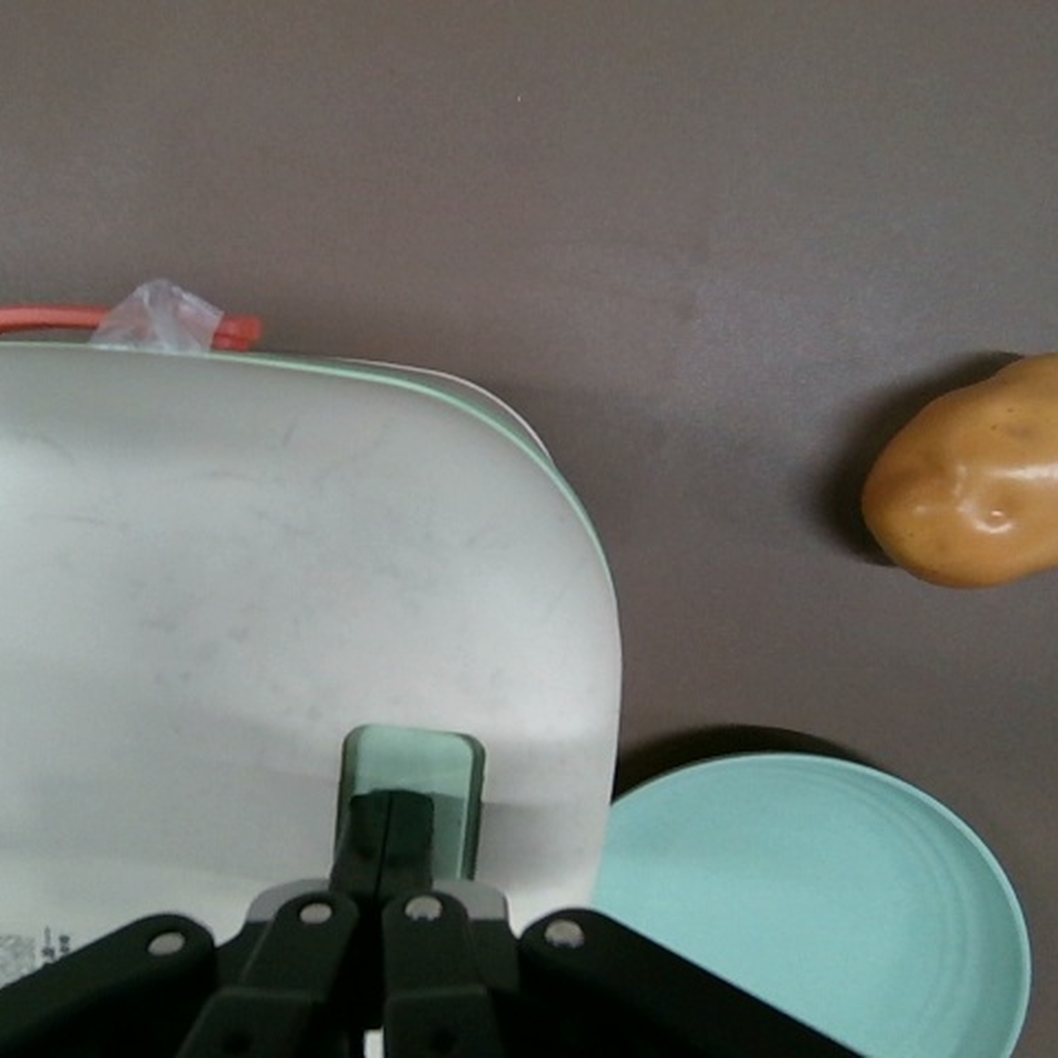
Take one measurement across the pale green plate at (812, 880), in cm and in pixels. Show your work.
Actual size ≈ 16.9 cm
Edge pixels: (644, 787), (1027, 997)
Size in pixels = √((1027 - 644)² + (997 - 787)²) = 437 px
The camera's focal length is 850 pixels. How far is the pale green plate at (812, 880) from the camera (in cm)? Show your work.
Depth = focal length · actual size / size in pixels = 850 · 16.9 / 437 = 32.9 cm
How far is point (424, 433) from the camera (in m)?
0.154
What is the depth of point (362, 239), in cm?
31.5
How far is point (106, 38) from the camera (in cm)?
30.8
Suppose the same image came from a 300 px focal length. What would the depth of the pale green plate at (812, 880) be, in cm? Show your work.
Depth = focal length · actual size / size in pixels = 300 · 16.9 / 437 = 11.6 cm
